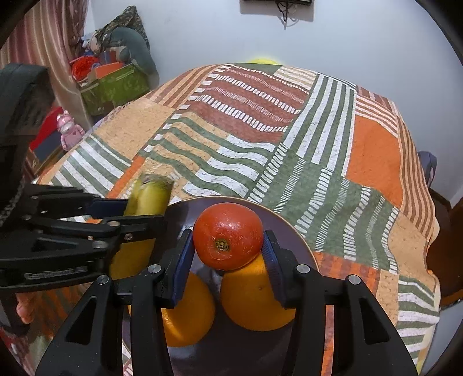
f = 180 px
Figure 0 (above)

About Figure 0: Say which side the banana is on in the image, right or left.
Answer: left
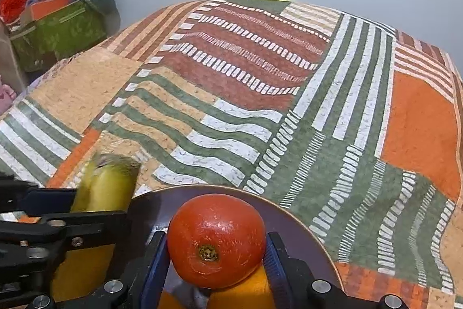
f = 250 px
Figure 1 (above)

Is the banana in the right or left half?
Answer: left
